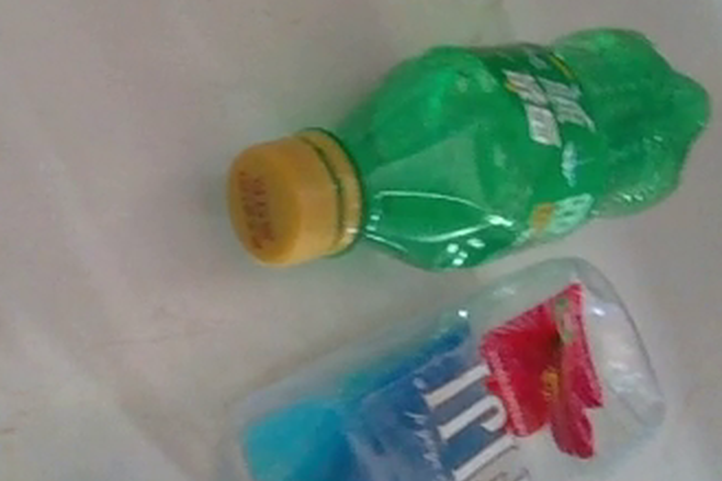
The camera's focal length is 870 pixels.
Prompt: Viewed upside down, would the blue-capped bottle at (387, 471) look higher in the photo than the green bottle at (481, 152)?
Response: yes

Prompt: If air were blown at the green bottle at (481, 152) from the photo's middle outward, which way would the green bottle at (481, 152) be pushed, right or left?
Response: right

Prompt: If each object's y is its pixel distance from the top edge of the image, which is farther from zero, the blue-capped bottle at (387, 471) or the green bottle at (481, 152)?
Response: the blue-capped bottle

